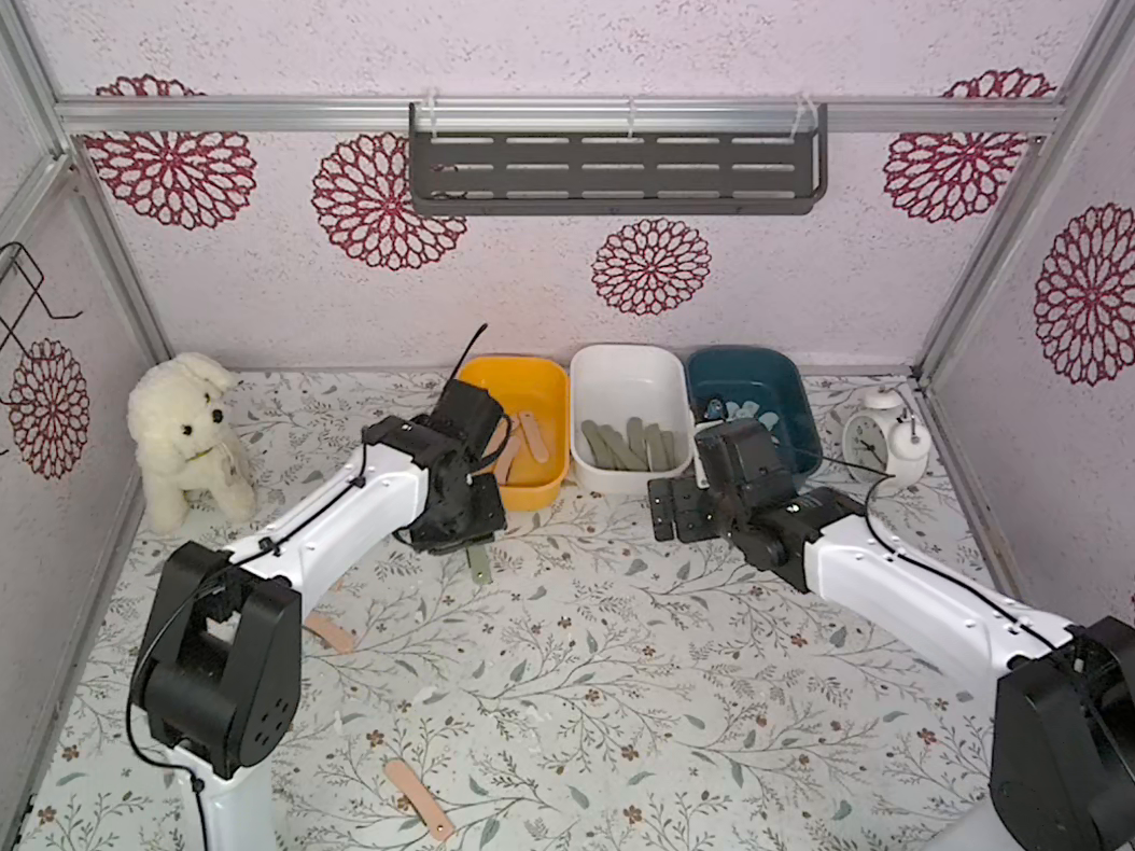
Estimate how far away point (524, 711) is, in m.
0.91
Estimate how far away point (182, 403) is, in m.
0.93
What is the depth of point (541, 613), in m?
0.98
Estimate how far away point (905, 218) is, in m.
1.08
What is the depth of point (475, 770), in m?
0.86
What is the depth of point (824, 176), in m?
0.92
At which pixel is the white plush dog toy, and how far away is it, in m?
(188, 458), 0.963 m
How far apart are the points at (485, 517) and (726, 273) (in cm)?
56.9
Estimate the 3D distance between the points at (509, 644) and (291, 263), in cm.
60.8
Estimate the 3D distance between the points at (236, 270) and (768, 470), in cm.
80.4
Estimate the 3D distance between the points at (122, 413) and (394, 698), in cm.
45.0
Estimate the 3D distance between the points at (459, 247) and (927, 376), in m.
0.76
